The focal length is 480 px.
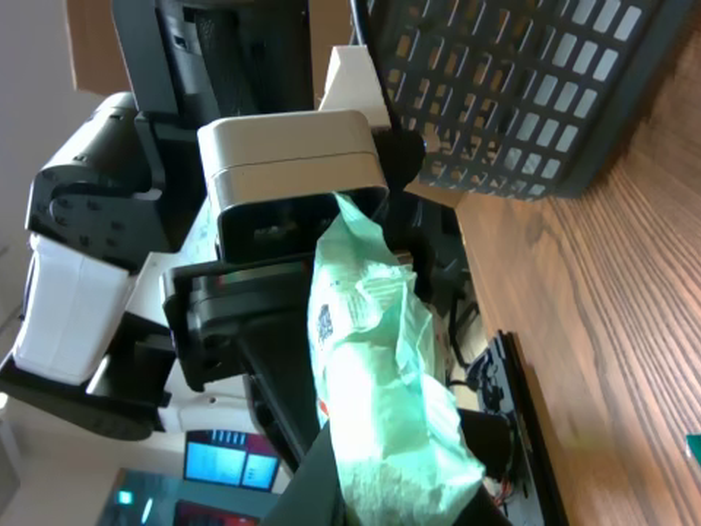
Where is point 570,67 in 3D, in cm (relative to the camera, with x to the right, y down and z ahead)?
(19.9, -17.7, 41.1)

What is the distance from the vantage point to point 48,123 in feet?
8.582

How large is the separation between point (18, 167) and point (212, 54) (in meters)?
3.150

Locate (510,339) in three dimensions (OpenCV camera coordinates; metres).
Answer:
(0.197, 0.094, 0.565)

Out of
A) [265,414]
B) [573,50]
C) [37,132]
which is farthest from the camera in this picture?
[37,132]

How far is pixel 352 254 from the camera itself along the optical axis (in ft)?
0.354

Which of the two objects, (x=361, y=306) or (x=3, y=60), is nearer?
(x=361, y=306)

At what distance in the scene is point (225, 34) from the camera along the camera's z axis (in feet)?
0.567

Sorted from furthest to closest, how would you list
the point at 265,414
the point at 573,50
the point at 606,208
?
the point at 606,208 → the point at 573,50 → the point at 265,414

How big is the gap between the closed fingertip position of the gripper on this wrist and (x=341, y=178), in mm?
57

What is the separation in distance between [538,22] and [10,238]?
3.406 metres

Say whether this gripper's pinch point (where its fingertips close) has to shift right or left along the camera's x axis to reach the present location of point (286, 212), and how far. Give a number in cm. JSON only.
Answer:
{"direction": "left", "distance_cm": 2.2}

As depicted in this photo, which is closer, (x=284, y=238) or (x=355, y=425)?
(x=355, y=425)

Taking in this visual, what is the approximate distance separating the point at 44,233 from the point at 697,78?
468 millimetres

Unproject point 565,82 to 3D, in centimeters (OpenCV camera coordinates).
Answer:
(19.9, -16.6, 41.8)

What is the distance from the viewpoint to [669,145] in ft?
1.228

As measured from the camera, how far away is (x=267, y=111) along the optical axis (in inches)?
7.50

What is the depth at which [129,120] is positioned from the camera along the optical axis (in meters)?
0.238

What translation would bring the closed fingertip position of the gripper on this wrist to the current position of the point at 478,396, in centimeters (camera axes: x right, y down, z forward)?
(14.4, 12.4, 45.5)

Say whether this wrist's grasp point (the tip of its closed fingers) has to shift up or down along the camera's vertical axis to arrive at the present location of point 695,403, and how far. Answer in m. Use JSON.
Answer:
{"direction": "down", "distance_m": 0.060}

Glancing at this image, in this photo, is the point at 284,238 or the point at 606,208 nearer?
the point at 284,238

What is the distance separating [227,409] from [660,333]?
357 mm

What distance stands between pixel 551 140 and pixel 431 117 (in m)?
0.124

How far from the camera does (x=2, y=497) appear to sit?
3391 millimetres

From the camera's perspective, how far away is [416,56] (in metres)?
0.401

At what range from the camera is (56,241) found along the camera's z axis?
0.249 metres

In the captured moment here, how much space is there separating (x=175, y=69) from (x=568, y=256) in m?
0.429
